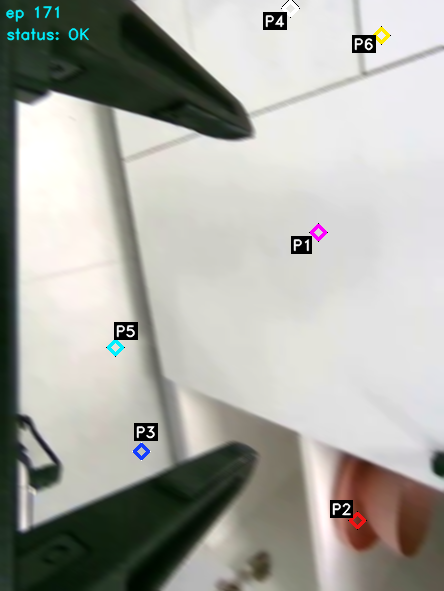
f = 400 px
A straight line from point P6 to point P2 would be 59.5 cm long.
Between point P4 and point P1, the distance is 21.3 cm.
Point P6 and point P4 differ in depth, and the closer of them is point P6.
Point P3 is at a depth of 83.3 cm.
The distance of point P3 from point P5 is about 22.3 cm.
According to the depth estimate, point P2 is 59.6 cm from the camera.
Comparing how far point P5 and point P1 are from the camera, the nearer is point P1.
